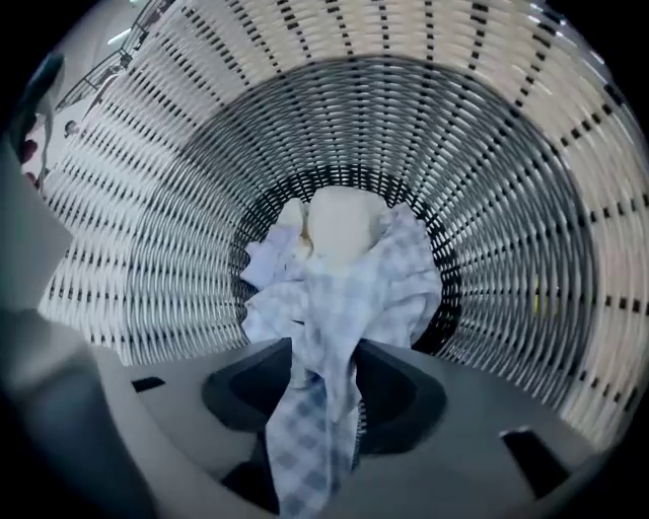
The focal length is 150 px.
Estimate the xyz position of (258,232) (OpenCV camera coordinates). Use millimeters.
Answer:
(-123, -61, 269)

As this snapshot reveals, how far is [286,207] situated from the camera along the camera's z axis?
25.0cm

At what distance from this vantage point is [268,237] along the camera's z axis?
0.255 m

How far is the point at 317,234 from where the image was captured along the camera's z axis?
0.708 feet

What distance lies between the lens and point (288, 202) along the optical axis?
246 millimetres

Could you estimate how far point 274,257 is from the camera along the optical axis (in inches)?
9.52

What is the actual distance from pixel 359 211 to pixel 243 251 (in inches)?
8.22

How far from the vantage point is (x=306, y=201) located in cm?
26.3

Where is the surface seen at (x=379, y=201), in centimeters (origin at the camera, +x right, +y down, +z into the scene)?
(8.4, -9.7, 21.4)

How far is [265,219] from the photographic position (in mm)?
268

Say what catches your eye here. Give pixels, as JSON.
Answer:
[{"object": "blue checked cloth", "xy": [344, 294]}, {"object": "cream garment", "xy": [344, 222]}]

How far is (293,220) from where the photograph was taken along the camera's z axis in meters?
0.250
